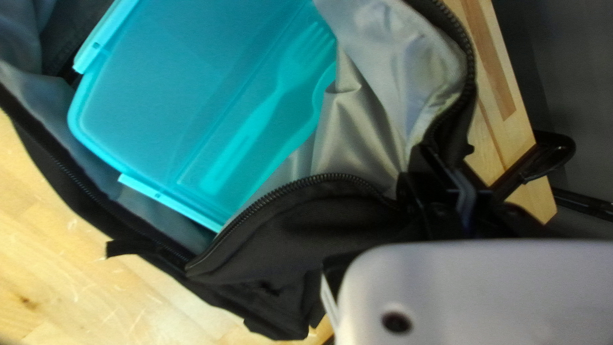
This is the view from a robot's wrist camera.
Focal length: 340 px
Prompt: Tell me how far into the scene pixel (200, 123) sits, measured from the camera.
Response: 0.23 m.

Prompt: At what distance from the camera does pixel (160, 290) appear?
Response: 0.35 m.

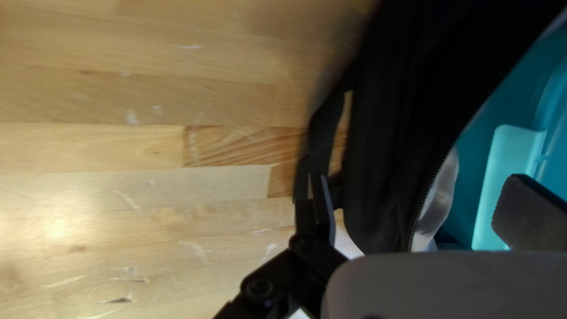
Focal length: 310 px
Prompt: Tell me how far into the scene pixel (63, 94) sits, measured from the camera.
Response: 0.16 m.

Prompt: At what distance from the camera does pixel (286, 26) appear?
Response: 0.19 m.

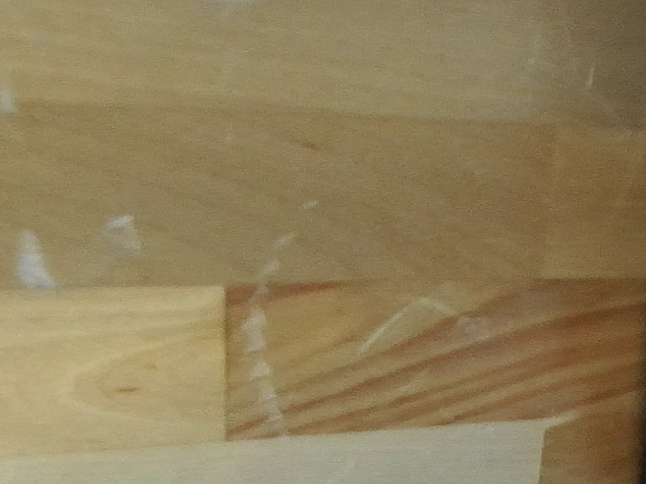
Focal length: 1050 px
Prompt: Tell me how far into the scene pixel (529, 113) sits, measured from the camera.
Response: 0.18 m.

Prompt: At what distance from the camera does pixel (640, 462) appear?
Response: 0.21 m.

